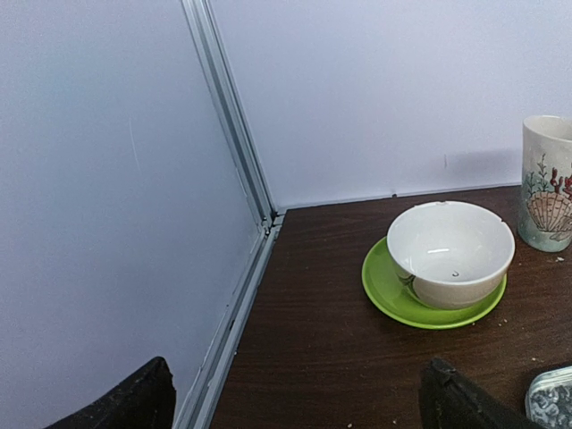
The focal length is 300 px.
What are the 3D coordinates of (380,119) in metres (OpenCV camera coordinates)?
(0.130, -0.156, 0.420)

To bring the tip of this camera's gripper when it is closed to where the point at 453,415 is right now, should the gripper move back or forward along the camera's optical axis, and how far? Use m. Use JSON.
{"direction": "back", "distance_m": 0.026}

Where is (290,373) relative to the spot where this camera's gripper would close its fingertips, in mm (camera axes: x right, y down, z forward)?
(-4, 80, 150)

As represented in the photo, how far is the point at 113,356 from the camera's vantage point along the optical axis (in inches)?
7.61

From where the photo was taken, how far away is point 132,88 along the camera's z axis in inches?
9.74

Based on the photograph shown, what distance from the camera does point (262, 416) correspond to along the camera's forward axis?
0.212m

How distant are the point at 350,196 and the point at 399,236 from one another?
0.754 feet

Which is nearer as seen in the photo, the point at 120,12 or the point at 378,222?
the point at 120,12

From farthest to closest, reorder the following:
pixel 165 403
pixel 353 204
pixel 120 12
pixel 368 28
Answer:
1. pixel 353 204
2. pixel 368 28
3. pixel 120 12
4. pixel 165 403

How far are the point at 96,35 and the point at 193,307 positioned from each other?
0.970ft

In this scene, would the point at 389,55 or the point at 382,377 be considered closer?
the point at 382,377

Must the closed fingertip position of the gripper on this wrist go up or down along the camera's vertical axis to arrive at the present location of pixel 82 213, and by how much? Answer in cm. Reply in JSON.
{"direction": "up", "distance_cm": 6.0}

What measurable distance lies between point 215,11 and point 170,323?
432 millimetres

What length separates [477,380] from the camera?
0.186m

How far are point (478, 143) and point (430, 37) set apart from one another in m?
0.180

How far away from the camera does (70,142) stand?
0.179 meters

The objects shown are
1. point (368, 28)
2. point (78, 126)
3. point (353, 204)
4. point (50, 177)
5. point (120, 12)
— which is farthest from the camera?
point (353, 204)

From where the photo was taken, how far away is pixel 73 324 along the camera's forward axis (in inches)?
6.52

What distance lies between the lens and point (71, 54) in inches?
6.76

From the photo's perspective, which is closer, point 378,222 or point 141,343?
point 141,343

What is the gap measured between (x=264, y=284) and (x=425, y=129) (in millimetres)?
327

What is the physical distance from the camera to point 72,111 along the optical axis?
18.0cm

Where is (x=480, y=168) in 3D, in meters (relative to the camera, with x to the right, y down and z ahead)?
(0.307, -0.090, 0.423)

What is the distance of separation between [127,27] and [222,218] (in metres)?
0.272

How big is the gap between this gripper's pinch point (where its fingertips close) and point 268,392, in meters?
0.167

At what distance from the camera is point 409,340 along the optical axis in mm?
240

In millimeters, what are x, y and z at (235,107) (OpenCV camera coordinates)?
(-89, -176, 431)
